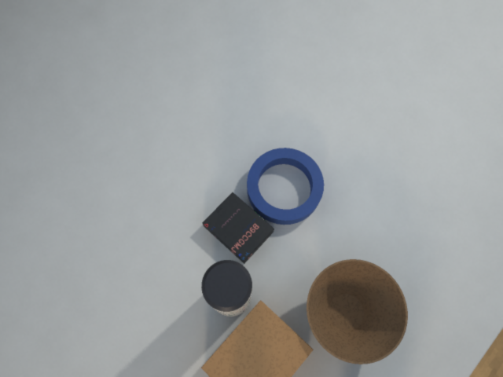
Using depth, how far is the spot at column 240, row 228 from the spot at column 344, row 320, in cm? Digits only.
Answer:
18.1
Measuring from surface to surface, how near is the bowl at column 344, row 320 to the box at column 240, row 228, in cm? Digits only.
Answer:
9.1
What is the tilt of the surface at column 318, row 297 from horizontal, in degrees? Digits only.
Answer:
59
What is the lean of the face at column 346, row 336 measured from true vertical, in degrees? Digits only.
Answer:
36
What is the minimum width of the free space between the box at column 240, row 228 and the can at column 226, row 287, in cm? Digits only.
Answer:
1.9
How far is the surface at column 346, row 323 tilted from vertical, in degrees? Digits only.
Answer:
90
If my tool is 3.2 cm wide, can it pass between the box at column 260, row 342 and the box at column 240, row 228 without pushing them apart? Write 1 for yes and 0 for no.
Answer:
1
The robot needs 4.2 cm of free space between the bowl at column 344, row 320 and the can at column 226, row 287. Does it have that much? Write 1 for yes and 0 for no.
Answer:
1
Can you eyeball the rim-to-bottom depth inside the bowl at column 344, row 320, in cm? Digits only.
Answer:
5.9
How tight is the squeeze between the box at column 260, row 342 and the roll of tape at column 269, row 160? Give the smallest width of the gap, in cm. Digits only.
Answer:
11.0
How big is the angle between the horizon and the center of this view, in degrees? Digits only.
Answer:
71
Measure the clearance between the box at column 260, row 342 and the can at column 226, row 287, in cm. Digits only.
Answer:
0.7
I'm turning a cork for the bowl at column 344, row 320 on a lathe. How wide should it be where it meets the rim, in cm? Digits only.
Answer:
11.4
